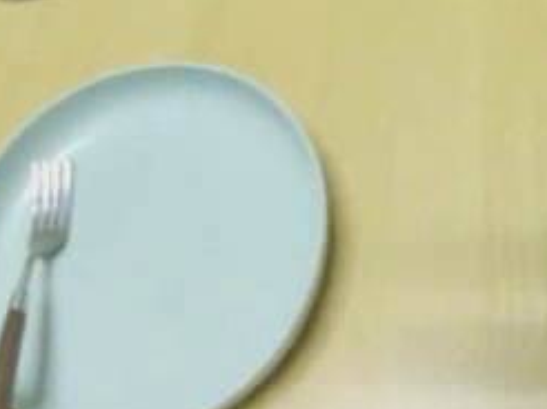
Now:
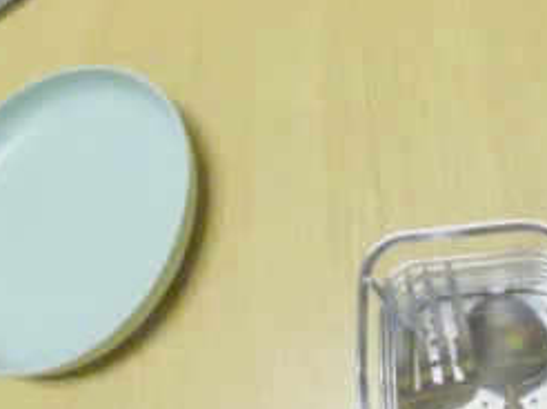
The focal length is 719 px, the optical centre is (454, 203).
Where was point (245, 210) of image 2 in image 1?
[378, 270]
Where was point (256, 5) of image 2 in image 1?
[405, 20]
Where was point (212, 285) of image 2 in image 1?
[333, 356]
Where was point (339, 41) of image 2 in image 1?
[505, 80]
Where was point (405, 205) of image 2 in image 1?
out of view
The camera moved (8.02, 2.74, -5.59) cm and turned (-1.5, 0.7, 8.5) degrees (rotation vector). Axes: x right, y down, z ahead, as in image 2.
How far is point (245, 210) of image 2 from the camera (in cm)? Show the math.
Match in image 1: (378, 270)
Lens distortion: too large to triangulate
Estimated depth ~ 37.8 cm
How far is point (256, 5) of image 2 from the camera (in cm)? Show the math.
Match in image 1: (405, 20)
Lens distortion: too large to triangulate
Estimated depth ~ 44.8 cm
